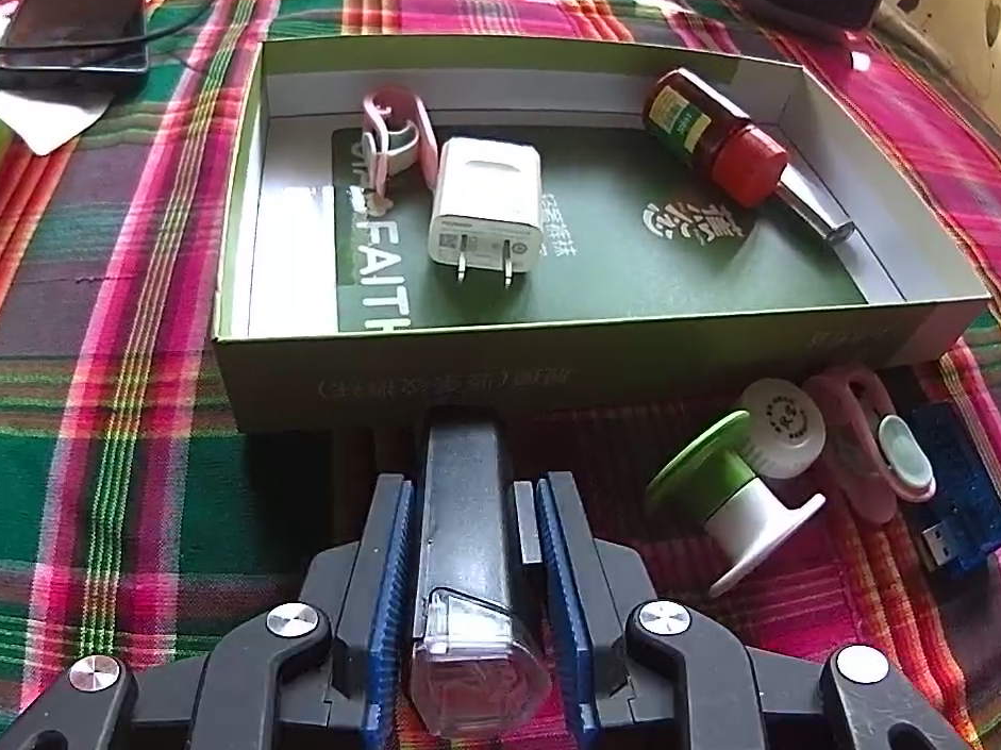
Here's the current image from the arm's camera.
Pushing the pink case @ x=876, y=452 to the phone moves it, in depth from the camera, farther
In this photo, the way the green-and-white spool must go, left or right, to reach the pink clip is left.
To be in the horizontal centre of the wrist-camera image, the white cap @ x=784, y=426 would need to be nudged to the left.
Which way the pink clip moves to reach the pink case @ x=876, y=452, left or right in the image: right.
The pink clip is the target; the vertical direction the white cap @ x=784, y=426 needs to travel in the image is up.
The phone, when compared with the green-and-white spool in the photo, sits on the left.
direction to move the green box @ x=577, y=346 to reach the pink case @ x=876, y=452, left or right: right
